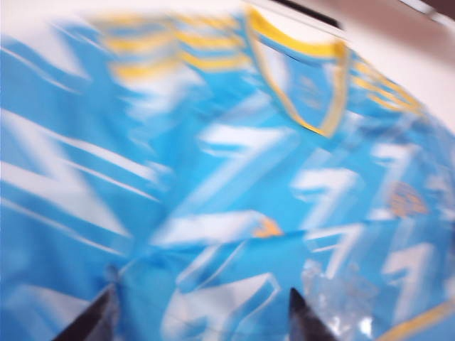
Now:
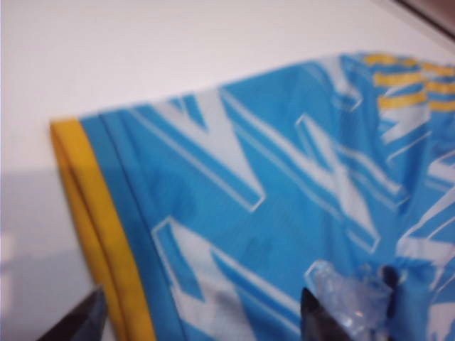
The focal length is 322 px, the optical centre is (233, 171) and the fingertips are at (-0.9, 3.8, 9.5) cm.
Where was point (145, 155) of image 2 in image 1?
out of view
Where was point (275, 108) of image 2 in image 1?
out of view
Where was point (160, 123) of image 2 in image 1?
out of view
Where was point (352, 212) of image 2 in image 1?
[86, 214]
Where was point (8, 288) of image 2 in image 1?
out of view
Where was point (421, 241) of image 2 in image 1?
[195, 220]
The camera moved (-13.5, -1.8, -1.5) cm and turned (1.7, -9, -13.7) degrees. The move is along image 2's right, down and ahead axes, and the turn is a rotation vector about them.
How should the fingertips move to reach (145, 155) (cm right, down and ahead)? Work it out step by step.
Same point in image 1: out of view, so can't triangulate
Depth ≈ 16.0 cm
Right of the camera = (x - centre x) · depth / focal length = (145 - 233) · 16.0 / 322 = -4.4 cm
Down from the camera = (y - centre y) · depth / focal length = (155 - 171) · 16.0 / 322 = -0.8 cm
From the fingertips = (right, down, depth) - fingertips = (-4.4, -0.8, 16.0) - (-0.9, 3.8, 9.5) = (-3.5, -4.6, 6.5) cm
Would the fingertips close on that exact spot? no
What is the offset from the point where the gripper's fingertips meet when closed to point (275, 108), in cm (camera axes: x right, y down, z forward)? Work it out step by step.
Same point in image 1: out of view, so can't triangulate
Depth ≈ 20.9 cm
Right of the camera = (x - centre x) · depth / focal length = (275 - 233) · 20.9 / 322 = 2.7 cm
Down from the camera = (y - centre y) · depth / focal length = (108 - 171) · 20.9 / 322 = -4.1 cm
From the fingertips = (right, down, depth) - fingertips = (2.7, -4.1, 20.9) - (-0.9, 3.8, 9.5) = (3.6, -7.9, 11.4) cm
Would the fingertips close on that exact spot? no
